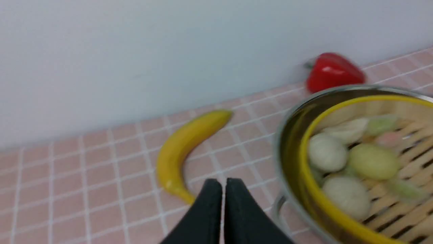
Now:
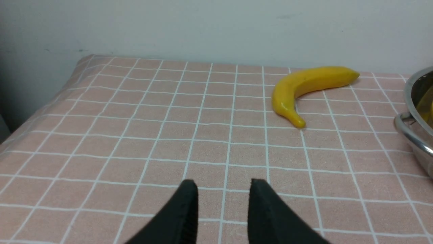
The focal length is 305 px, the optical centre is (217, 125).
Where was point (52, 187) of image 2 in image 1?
out of view
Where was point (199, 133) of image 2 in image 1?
out of view
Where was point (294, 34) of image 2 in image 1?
[162, 81]
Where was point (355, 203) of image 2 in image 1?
out of view
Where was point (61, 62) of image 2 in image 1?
out of view
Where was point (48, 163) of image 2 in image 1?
out of view
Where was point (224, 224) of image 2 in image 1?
out of view
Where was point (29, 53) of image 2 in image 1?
out of view
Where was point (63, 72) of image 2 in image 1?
out of view
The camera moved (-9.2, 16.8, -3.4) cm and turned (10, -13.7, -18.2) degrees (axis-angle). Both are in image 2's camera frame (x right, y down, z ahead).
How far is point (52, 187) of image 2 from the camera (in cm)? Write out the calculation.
Match in image 1: out of view, so can't triangulate
Estimated depth ≈ 32.1 cm
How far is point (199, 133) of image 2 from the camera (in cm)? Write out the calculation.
Match in image 1: out of view, so can't triangulate
Estimated depth ≈ 40.0 cm
